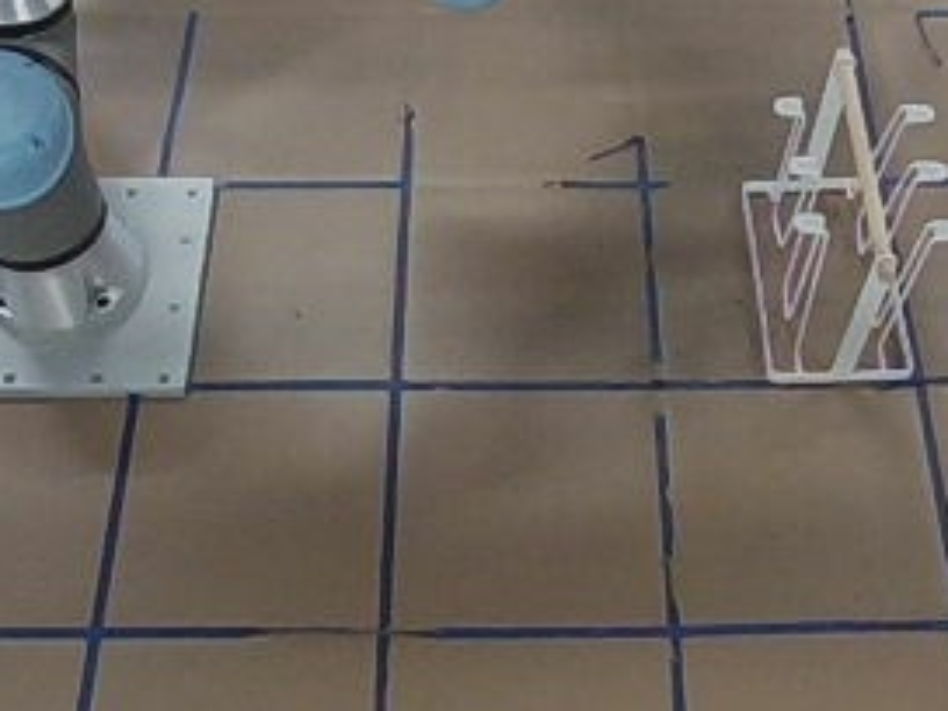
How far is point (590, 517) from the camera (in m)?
1.114
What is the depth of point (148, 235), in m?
1.221
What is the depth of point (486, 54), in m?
1.391
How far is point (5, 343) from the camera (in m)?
1.187
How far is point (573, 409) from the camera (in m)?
1.167
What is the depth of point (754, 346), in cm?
119.4
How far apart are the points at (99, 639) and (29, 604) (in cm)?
7.2
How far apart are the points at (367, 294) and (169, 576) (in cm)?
33.0
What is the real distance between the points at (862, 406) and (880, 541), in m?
0.136
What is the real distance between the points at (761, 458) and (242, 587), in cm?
46.5
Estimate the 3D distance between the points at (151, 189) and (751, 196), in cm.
59.8
